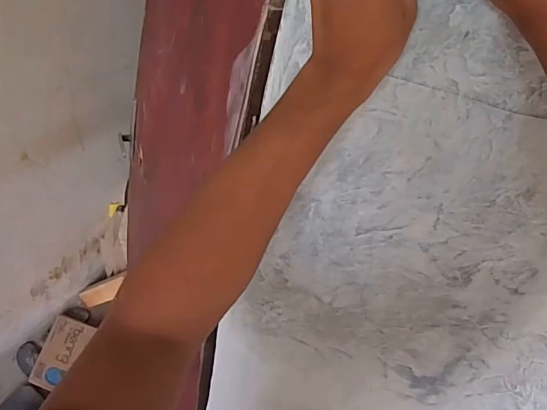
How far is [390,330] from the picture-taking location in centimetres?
49.8

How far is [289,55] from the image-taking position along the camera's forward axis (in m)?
0.408

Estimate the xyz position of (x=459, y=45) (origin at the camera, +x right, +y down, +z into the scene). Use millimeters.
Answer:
(144, -123, 327)

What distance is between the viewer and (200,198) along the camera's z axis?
0.322m

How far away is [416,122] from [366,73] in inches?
3.16

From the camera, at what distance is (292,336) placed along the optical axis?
58.2 cm

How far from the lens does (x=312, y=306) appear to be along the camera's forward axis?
535 mm

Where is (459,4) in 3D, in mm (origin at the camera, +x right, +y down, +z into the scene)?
(141, -152, 313)

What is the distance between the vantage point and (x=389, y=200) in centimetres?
42.7

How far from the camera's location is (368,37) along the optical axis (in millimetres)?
310

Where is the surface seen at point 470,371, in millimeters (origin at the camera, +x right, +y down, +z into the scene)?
(214, 193, 468)

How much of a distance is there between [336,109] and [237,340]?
42.3cm

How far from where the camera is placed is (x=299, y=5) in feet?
1.250

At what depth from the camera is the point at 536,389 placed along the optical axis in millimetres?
437
